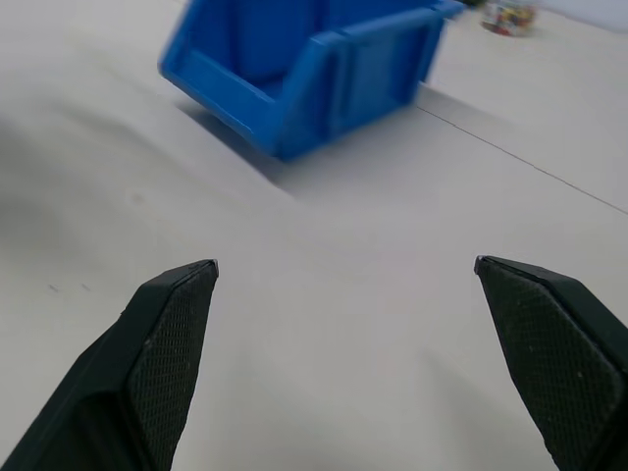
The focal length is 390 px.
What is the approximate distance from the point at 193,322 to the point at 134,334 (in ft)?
0.068

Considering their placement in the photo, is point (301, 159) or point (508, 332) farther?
point (301, 159)

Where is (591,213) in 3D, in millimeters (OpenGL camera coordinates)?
(177, 17, -242)

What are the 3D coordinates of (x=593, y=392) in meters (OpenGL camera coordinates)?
(0.045, -0.024, -0.061)

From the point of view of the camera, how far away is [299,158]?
0.824ft

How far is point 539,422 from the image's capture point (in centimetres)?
7.6

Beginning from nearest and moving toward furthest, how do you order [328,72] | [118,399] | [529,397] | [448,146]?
[118,399]
[529,397]
[328,72]
[448,146]

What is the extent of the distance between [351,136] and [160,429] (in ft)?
0.775

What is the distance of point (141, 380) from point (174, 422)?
1.7 centimetres

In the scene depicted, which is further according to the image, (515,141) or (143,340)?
(515,141)

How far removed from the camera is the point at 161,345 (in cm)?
6.7

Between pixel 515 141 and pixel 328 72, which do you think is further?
pixel 515 141

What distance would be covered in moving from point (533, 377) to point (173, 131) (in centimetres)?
24.8

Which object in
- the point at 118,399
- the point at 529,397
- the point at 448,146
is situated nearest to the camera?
the point at 118,399

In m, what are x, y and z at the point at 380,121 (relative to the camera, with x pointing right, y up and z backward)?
(0.052, 0.088, -0.288)

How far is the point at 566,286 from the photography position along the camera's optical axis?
7.4 centimetres

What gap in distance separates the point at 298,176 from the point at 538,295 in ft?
0.588

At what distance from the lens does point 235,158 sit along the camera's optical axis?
0.806 ft

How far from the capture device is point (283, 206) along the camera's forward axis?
0.724 ft

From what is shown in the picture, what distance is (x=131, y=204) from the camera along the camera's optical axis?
0.692 ft

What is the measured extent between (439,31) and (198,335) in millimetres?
283

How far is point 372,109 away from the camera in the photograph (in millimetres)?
286

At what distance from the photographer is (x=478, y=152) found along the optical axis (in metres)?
0.277
